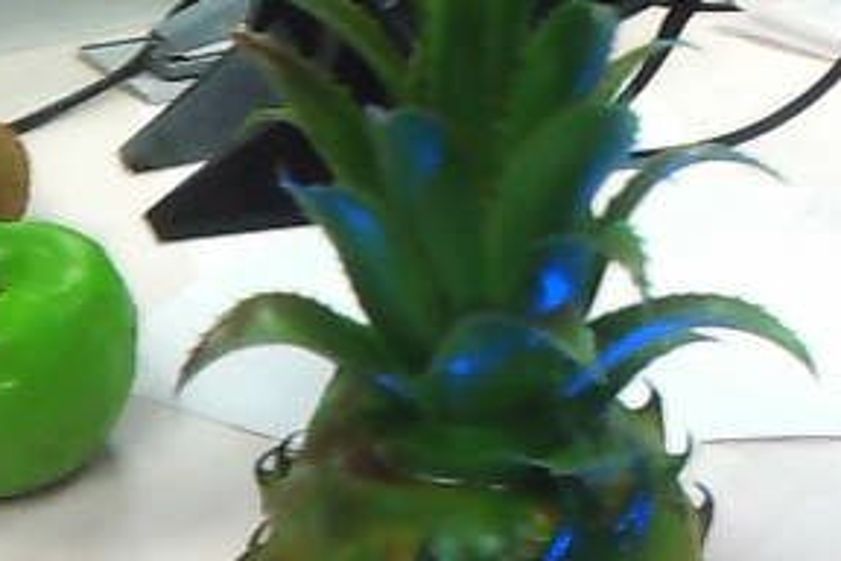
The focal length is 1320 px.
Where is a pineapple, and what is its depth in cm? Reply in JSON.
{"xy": [468, 486], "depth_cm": 22.5}
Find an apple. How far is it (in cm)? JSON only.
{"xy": [1, 319], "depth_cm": 37.1}
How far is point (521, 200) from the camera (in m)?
0.212
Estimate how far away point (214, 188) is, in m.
0.365
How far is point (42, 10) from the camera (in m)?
0.762
